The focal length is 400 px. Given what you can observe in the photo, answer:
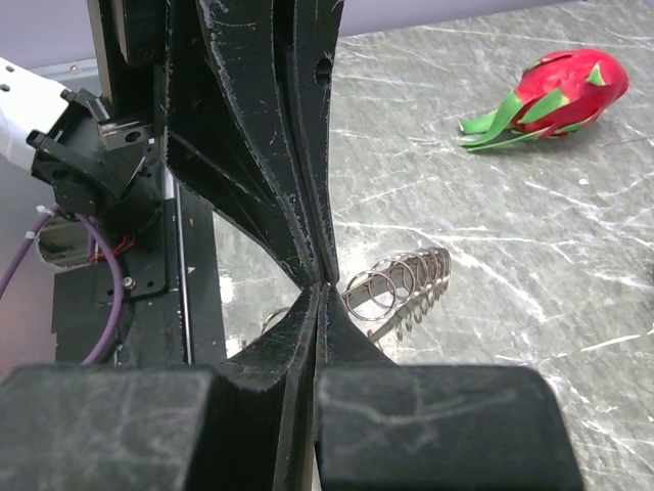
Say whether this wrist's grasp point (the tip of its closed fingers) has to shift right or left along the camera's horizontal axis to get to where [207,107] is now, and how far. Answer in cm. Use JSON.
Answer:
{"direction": "left", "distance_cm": 3.9}

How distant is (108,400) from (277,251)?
4.95 inches

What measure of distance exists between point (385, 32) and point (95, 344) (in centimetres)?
56.4

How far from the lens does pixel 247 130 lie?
0.118m

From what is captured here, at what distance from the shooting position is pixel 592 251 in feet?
1.408

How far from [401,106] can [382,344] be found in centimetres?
31.7

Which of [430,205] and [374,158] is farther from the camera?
[374,158]

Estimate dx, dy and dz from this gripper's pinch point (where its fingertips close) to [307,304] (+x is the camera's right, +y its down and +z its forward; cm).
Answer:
(-0.3, 0.0, -2.8)

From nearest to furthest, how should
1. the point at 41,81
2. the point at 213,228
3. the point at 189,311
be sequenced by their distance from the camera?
the point at 41,81 < the point at 189,311 < the point at 213,228

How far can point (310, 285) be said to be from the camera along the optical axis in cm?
15.4

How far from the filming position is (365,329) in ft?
1.277

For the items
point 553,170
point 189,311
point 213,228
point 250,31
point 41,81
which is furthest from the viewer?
point 553,170

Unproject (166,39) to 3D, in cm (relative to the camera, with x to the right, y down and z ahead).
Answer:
(-4.9, -5.9, 11.5)

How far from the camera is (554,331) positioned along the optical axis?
15.31 inches

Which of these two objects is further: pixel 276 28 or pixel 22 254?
pixel 22 254

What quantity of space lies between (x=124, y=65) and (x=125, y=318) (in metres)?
0.327

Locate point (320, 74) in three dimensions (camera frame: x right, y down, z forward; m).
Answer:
(-0.005, -0.055, 0.129)

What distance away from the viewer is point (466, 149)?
49.5 centimetres

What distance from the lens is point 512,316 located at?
0.397 m

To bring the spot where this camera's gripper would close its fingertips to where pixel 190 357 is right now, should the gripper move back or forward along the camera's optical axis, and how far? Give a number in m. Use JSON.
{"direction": "forward", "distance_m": 0.234}

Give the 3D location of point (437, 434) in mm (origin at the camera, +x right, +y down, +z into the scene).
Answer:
(8, 15, 30)

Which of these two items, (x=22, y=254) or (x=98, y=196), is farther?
(x=22, y=254)

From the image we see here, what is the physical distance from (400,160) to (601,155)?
249 mm

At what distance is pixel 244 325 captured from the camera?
0.396m

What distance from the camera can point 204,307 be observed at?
1.334 feet

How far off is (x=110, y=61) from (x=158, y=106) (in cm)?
1.9

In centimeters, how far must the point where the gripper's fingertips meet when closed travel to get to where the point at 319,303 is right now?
2.7
